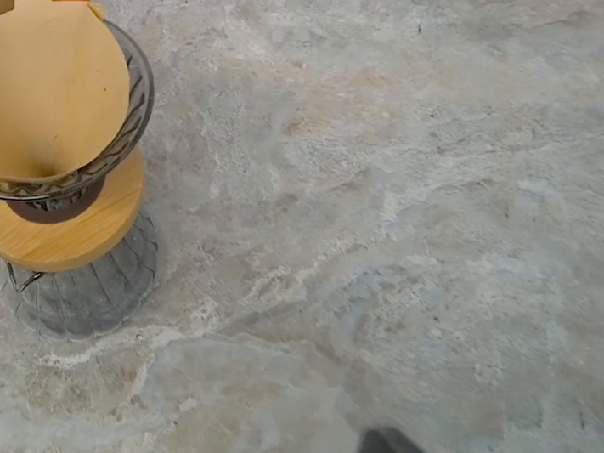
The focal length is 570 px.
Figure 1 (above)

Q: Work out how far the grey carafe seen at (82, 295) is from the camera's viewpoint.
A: 32.7 centimeters
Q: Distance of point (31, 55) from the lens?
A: 26.3 centimeters
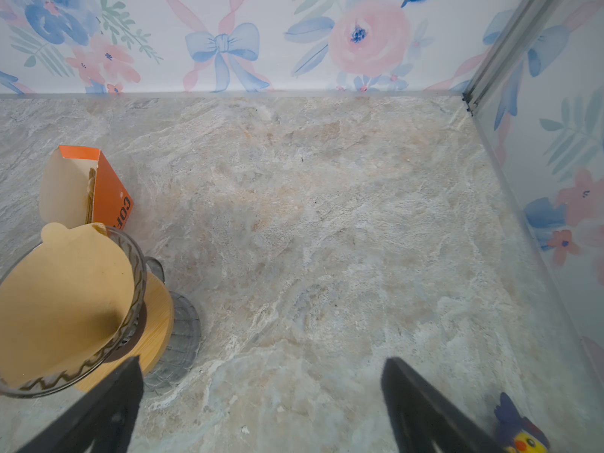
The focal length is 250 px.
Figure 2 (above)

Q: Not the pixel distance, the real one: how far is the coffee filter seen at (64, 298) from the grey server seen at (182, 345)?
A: 12.4 centimeters
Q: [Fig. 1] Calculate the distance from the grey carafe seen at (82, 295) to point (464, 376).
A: 22.8 centimeters
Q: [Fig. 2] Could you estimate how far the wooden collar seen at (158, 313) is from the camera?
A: 21.1 centimeters
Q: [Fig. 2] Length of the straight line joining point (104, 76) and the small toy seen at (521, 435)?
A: 83.7 centimeters
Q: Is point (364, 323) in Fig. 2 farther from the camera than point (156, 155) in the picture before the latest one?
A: No
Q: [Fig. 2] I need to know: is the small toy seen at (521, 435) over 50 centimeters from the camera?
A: No
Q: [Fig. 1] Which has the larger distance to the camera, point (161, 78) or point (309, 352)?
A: Point (161, 78)
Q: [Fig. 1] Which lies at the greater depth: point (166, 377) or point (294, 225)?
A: Point (294, 225)
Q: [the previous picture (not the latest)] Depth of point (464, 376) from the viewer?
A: 40.5 centimeters
